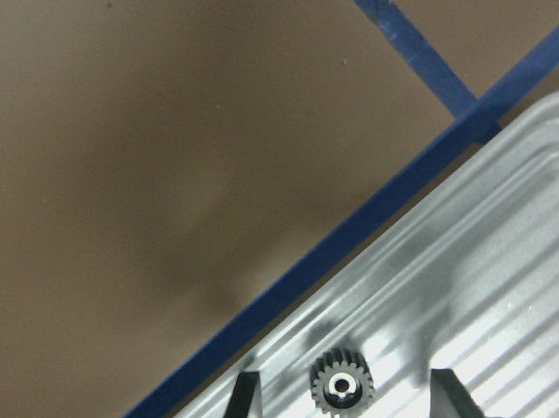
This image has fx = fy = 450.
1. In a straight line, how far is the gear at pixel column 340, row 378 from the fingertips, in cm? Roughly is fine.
The fingertips are 1 centimeter from the gear at pixel column 340, row 378.
